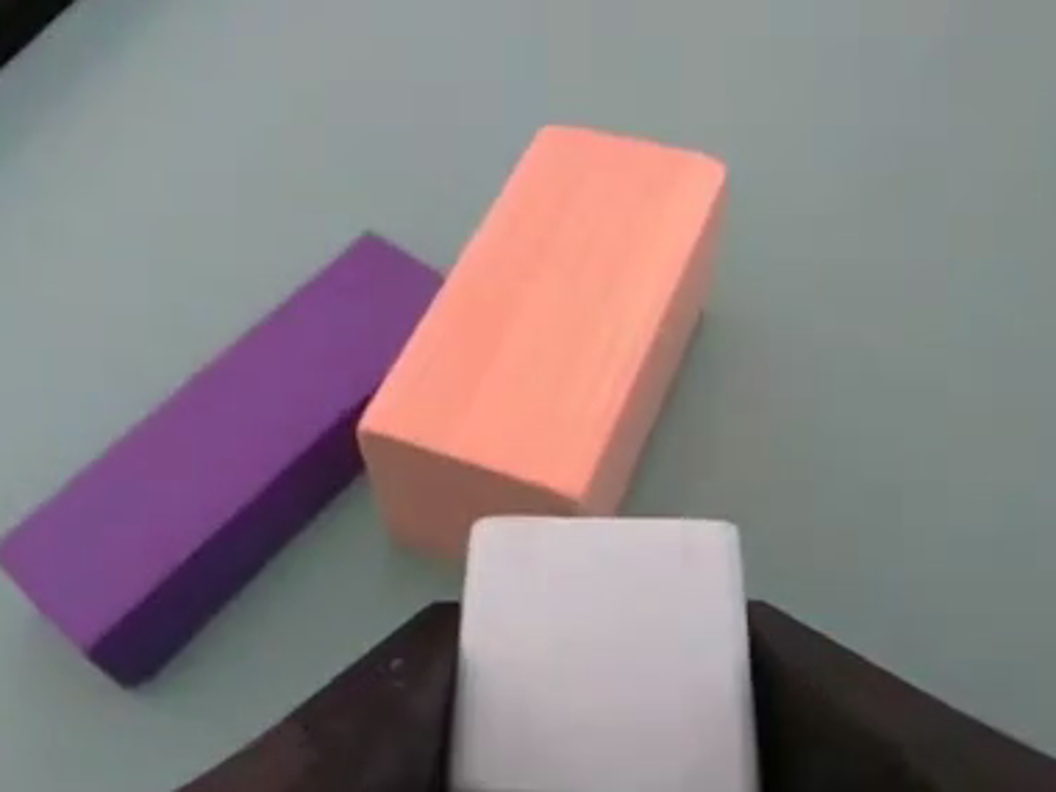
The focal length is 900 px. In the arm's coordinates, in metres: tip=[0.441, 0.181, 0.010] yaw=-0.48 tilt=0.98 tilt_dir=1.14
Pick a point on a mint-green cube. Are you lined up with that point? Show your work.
Mint-green cube: at (607, 646)
Going straight down, the gripper lands at: (593, 657)
Error right in the image ≈ 0.001 m
Error up in the image ≈ -0.006 m
Image right, in the arm's axes = (cos(yaw), sin(yaw)) = (cos(-0.48), sin(-0.48)) = (0.887, -0.462)
Image up, in the arm's axes = (-sin(yaw), cos(yaw)) = (0.462, 0.887)
Move = error right * image right + error up * image up = 0.001 * (0.887, -0.462) + (-0.006) * (0.462, 0.887) = (-0.002, -0.006) m
Goal = tip + move = (0.441, 0.181) + (-0.002, -0.006) = (0.439, 0.175) m
Length of the move = sqrt((-0.002)^2 + (-0.006)^2) = 0.006 m
Lined up (within 0.02 m)? 0.006 < 0.02, so yes
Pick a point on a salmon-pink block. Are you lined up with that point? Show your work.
Salmon-pink block: at (546, 312)
Going straight down, the gripper lands at: (593, 657)
Error right in the image ≈ -0.004 m
Error up in the image ≈ 0.040 m
Image right, in the arm's axes = (cos(yaw), sin(yaw)) = (cos(-0.48), sin(-0.48)) = (0.887, -0.462)
Image up, in the arm's axes = (-sin(yaw), cos(yaw)) = (0.462, 0.887)
Move = error right * image right + error up * image up = -0.004 * (0.887, -0.462) + 0.040 * (0.462, 0.887) = (0.015, 0.037) m
Goal = tip + move = (0.441, 0.181) + (0.015, 0.037) = (0.456, 0.218) m
Length of the move = sqrt(0.015^2 + 0.037^2) = 0.040 m
Lined up (within 0.02 m)? 0.040 >= 0.02, so no
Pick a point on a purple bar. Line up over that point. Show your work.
Purple bar: at (220, 451)
Going straight down, the gripper lands at: (593, 657)
Error right in the image ≈ -0.050 m
Error up in the image ≈ 0.030 m
Image right, in the arm's axes = (cos(yaw), sin(yaw)) = (cos(-0.48), sin(-0.48)) = (0.887, -0.462)
Image up, in the arm's axes = (-sin(yaw), cos(yaw)) = (0.462, 0.887)
Move = error right * image right + error up * image up = -0.050 * (0.887, -0.462) + 0.030 * (0.462, 0.887) = (-0.030, 0.050) m
Goal = tip + move = (0.441, 0.181) + (-0.030, 0.050) = (0.411, 0.231) m
Length of the move = sqrt((-0.030)^2 + 0.050^2) = 0.058 m
Lined up to begin with (within 0.02 m)? 0.058 >= 0.02, so no
